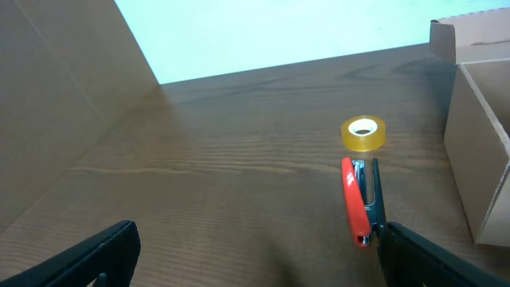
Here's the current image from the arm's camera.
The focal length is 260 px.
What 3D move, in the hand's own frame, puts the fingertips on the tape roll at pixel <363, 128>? 142 millimeters right, 60 millimeters down, 246 millimeters forward
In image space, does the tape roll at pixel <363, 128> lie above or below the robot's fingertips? above
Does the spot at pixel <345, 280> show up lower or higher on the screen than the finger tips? lower
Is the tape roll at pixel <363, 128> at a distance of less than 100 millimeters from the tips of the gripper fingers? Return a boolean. false
